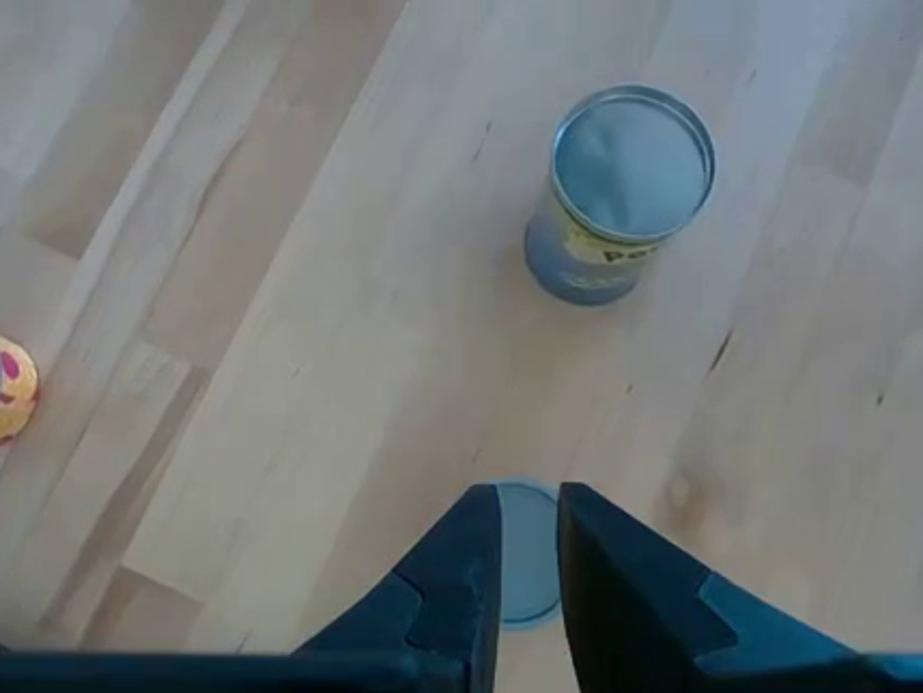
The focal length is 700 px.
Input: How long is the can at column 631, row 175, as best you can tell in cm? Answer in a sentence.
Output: It's 11.1 centimeters long.
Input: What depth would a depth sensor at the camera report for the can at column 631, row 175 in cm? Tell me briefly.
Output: About 28.3 centimeters from the camera.
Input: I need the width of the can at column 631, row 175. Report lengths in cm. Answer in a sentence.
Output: That'd be about 5.9 centimeters.
